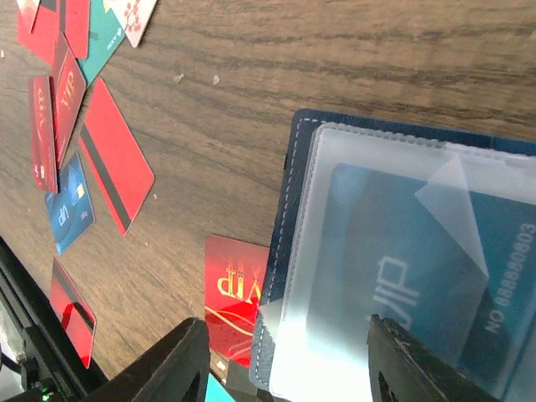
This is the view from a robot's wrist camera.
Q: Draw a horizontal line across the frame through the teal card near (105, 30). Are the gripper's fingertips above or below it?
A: The gripper's fingertips appear below the teal card near (105, 30) in the frame.
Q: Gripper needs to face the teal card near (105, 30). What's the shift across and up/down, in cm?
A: 11 centimetres to the left and 8 centimetres up should do it.
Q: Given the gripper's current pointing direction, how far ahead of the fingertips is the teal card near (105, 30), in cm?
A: 15 centimetres more.
